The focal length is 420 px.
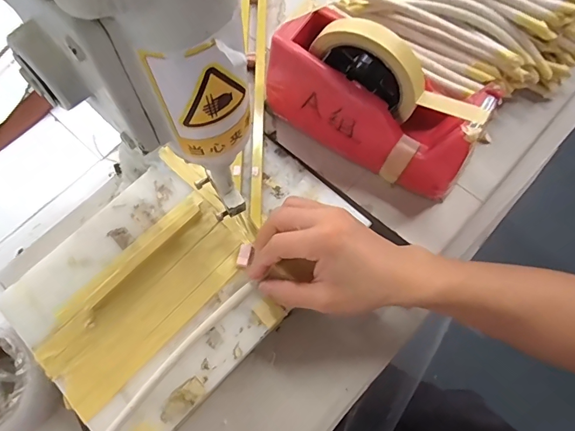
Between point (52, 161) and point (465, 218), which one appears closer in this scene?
point (465, 218)

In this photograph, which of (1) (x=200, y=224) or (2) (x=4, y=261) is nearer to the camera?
(1) (x=200, y=224)

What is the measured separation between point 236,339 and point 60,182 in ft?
0.965

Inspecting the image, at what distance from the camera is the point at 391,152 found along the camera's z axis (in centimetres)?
37.9

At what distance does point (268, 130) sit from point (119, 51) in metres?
0.266

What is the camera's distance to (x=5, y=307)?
0.360 metres

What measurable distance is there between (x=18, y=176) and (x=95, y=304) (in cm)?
22.3

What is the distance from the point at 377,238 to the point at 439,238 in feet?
0.252

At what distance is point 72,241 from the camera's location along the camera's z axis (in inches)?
15.15

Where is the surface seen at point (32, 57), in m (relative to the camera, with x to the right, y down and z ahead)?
(-0.116, -0.072, 0.185)

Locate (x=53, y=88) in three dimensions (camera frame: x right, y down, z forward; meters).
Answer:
(-0.113, -0.061, 0.196)

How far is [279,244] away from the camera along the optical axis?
1.121 ft

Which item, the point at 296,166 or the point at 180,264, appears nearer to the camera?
the point at 180,264

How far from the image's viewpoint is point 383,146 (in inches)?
14.89

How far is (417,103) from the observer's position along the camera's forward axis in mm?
348

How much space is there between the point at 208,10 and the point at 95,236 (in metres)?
0.287

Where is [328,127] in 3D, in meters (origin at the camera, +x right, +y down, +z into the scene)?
(0.037, -0.081, 0.395)

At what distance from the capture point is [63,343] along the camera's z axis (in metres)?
0.348

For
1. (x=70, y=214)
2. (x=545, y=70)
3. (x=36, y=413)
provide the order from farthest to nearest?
(x=70, y=214)
(x=545, y=70)
(x=36, y=413)

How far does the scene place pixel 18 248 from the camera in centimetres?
44.2

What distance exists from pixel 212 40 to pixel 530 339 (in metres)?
0.357

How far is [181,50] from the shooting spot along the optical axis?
17.6 cm

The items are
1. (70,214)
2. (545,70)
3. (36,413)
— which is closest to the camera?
(36,413)
